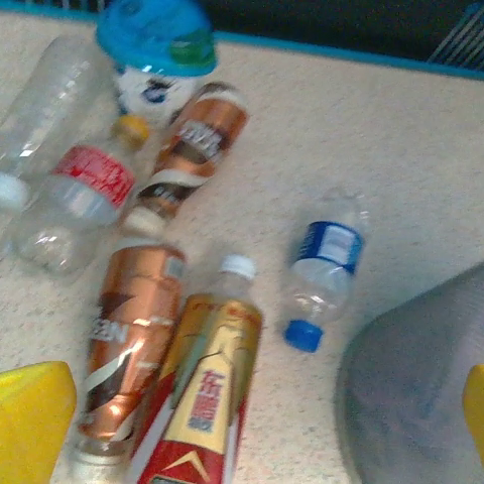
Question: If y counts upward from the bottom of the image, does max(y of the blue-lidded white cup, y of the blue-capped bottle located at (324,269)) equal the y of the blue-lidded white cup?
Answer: Yes.

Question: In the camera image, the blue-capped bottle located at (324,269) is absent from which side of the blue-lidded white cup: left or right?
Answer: Left.

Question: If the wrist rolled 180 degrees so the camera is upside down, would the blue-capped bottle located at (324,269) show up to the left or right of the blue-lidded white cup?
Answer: Left.

